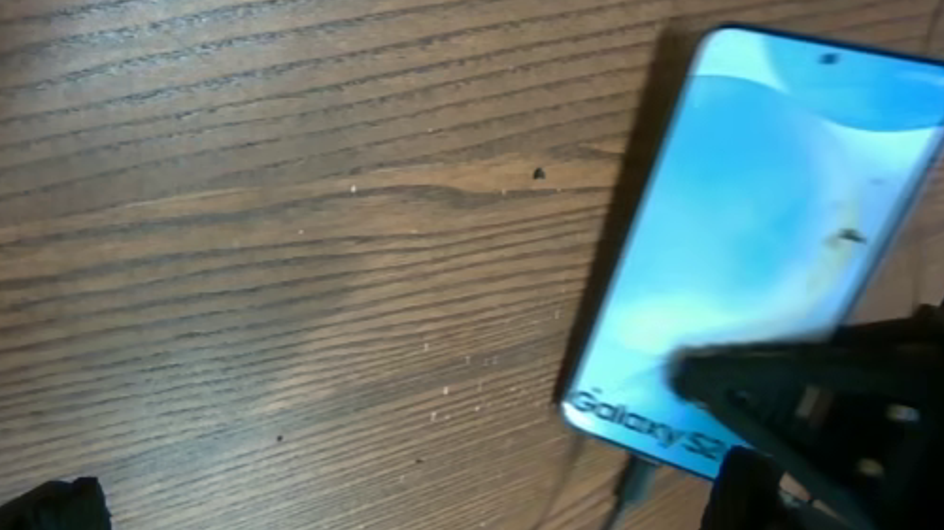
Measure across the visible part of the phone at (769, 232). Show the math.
Actual span ≈ 15.6 cm
Edge pixels: (679, 467), (843, 43)
Span in the image = √((843 − 679)² + (467 − 43)²) = 455 px
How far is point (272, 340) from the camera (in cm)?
18.3
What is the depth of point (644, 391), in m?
0.23
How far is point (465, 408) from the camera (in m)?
0.23
